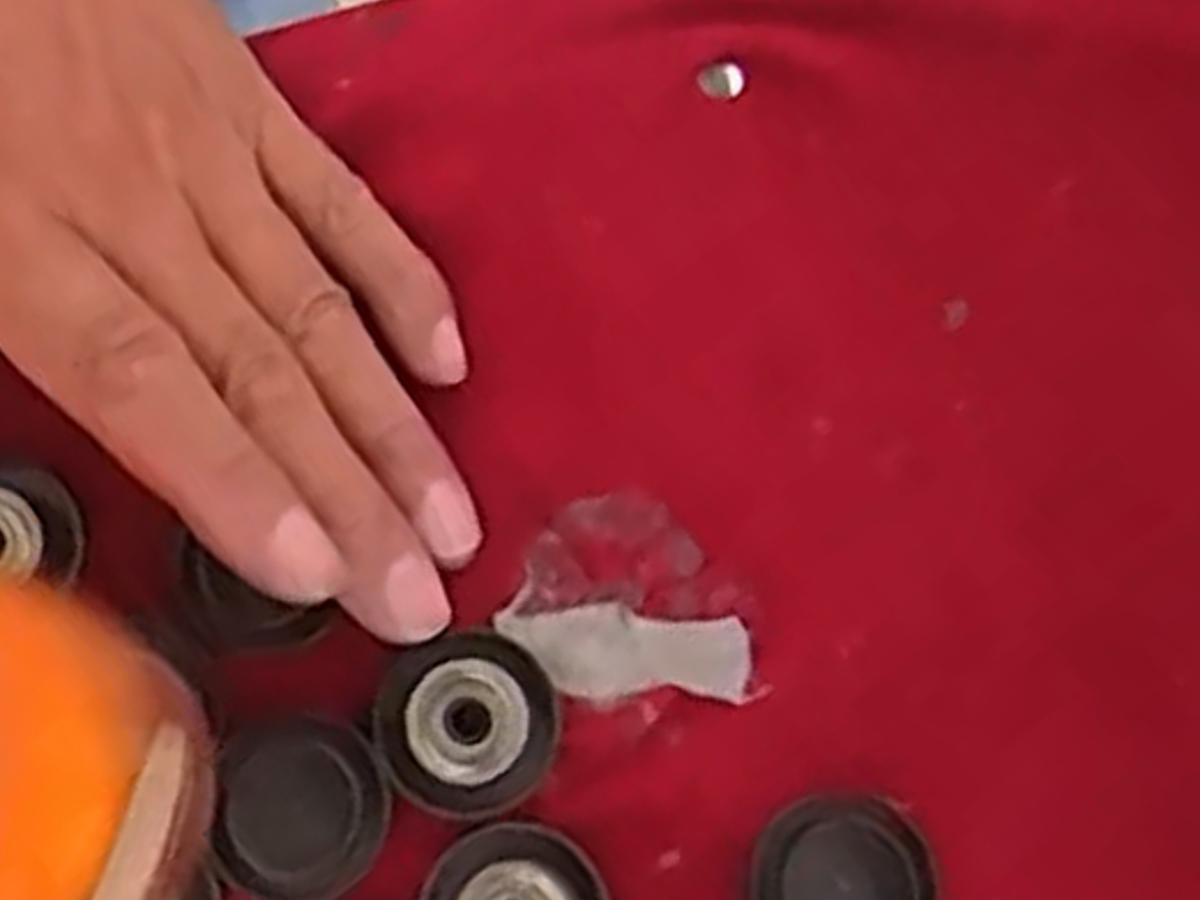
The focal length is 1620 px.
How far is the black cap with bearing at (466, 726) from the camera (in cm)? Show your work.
Edge pixels: (465, 630), (465, 823)
Physical size ≈ 3.5 cm
Size in the image = 823 − 630 = 193 px
Distance = focal length × physical size ÷ size in the image = 1620 × 3.5 ÷ 193 = 29.4 cm
